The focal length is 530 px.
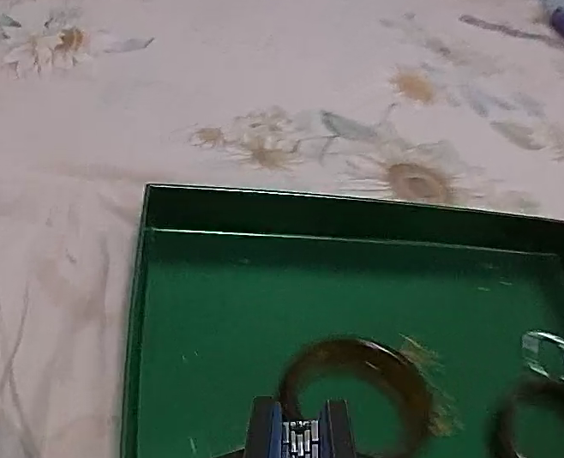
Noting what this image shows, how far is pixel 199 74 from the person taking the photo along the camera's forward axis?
460 mm

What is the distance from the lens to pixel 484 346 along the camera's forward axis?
0.29m

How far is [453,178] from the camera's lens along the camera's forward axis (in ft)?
1.32

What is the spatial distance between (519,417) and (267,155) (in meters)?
0.24

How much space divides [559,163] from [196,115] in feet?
1.19

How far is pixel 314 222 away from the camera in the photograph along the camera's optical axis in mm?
321

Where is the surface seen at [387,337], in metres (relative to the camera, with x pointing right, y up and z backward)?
(0.058, -0.059, -0.280)

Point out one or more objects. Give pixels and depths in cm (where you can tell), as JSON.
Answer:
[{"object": "green tray", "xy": [288, 309], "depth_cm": 28.3}, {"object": "amber bangle", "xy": [412, 394]}]

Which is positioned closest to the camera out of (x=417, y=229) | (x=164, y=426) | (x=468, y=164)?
(x=164, y=426)

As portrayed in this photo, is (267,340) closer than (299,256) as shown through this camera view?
Yes

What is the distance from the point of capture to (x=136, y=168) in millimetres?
342

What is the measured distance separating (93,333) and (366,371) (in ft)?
0.45

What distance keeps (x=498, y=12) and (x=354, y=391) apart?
95.1 centimetres

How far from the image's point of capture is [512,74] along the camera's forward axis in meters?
0.66

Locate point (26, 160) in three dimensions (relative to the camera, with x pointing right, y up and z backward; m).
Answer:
(-0.173, 0.049, -0.328)

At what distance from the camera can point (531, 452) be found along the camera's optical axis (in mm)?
235

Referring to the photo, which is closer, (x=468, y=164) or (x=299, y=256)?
(x=299, y=256)

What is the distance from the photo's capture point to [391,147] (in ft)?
1.40
